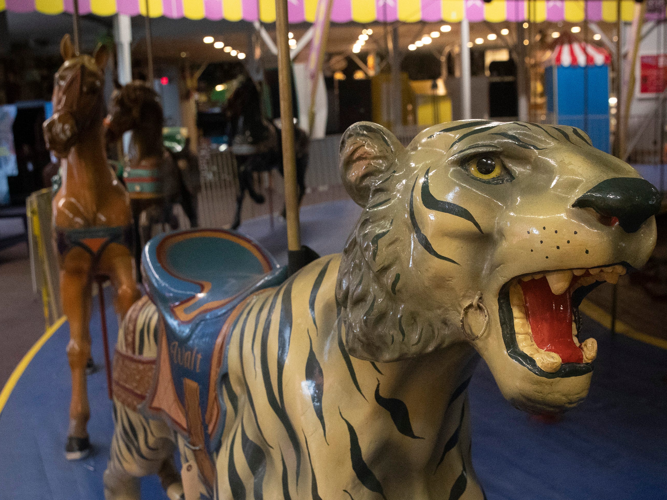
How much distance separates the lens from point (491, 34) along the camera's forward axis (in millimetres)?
9660

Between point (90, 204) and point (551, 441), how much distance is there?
1872mm

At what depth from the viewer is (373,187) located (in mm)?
713

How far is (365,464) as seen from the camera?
736 mm

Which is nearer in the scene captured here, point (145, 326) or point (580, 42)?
point (145, 326)

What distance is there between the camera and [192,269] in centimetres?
129

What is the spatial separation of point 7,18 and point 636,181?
8.90 metres

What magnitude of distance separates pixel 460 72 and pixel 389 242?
8921 millimetres

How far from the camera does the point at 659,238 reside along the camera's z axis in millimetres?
6450

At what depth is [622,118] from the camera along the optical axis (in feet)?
9.79

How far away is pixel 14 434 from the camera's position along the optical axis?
248 centimetres

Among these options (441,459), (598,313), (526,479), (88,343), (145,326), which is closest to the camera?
(441,459)

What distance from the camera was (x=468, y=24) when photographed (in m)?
8.25

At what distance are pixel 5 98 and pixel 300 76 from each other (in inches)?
170

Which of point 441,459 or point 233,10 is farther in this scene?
point 233,10

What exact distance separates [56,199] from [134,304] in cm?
108

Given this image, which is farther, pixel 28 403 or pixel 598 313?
pixel 598 313

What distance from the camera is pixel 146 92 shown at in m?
3.39

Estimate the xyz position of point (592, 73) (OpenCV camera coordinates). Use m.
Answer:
(3.84, -2.62, 9.33)

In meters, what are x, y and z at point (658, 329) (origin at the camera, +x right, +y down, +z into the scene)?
(1.95, 0.48, 3.77)

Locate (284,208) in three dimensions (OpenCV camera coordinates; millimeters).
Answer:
(-413, -352, 5319)

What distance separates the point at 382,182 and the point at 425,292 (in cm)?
14

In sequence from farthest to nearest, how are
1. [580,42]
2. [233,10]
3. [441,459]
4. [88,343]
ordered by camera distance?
[580,42], [233,10], [88,343], [441,459]
